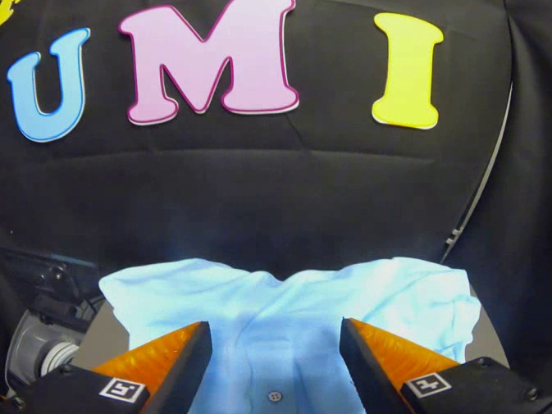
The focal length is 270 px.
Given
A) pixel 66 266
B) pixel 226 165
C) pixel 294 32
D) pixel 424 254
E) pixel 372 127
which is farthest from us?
pixel 424 254

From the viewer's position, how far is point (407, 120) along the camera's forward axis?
18.70 inches

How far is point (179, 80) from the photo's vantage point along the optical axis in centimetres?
44.8

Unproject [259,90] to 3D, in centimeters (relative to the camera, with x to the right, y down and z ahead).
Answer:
(-3.0, -25.0, 45.9)

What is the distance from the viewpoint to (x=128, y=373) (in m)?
0.079

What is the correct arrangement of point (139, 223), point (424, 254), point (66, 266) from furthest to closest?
point (424, 254)
point (139, 223)
point (66, 266)

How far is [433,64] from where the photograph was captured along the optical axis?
0.397 meters

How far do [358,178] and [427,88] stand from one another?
10.68 inches

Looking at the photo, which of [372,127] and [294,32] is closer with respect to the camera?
[294,32]

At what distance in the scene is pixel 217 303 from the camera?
0.204m

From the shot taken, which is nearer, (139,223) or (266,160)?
(266,160)

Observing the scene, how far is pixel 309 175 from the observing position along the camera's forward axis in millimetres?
552

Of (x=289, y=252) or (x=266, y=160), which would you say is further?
(x=289, y=252)

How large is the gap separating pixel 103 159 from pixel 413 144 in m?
0.695

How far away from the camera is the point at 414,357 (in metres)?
0.093

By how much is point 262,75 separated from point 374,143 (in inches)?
10.47

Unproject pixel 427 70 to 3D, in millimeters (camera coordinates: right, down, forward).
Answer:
(302, -317, 407)

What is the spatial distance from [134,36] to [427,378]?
2.184 feet

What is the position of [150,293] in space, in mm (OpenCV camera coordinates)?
(-113, 88, 211)

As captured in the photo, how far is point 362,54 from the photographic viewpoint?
15.96 inches

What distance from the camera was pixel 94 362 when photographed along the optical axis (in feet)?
0.488

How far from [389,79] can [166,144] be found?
1.554 feet

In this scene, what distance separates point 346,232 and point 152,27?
68.9 cm
